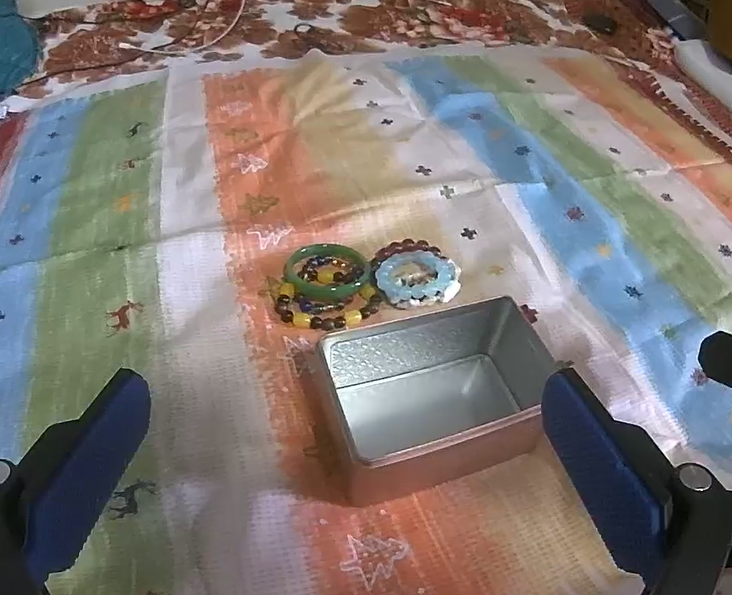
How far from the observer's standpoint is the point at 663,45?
3.108ft

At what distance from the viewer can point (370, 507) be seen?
0.943 ft

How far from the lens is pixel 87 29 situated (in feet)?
2.457

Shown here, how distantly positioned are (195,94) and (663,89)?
929 mm

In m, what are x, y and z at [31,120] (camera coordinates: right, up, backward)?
(-0.509, 0.256, -0.571)

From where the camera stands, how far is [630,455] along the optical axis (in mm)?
78

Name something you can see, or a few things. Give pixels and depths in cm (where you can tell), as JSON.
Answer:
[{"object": "empty tin", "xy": [428, 398], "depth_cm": 34.0}, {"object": "bracelets", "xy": [364, 285]}]

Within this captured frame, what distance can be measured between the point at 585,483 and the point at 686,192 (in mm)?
659

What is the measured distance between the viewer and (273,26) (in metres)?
0.814

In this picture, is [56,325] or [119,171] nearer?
[56,325]

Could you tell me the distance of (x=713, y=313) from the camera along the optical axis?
16.27 inches

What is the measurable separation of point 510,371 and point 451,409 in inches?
1.99

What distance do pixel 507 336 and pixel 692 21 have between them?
1.274 metres

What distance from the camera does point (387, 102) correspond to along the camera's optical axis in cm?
64.1

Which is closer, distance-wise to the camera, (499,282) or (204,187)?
(499,282)

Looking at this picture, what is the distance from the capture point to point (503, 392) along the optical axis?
34.5cm

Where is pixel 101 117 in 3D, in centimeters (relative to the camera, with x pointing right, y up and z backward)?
(-37.8, 24.9, -58.0)

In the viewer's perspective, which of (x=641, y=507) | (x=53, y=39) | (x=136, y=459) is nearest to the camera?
(x=641, y=507)
